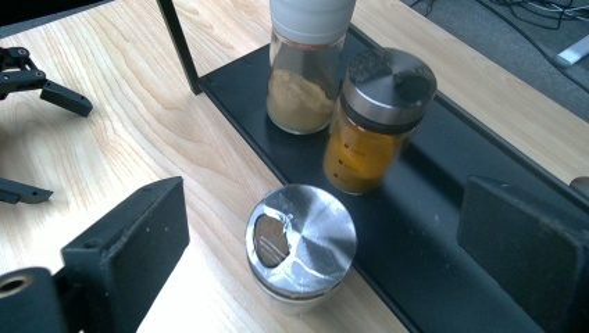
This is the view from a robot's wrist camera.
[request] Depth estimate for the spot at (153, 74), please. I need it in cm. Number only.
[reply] 35.4
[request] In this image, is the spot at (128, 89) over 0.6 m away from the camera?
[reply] no
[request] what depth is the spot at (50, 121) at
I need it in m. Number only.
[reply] 0.313
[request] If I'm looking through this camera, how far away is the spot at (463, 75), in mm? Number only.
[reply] 374
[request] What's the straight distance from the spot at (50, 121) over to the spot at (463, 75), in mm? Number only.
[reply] 474
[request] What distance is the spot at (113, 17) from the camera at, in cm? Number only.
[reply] 40.4
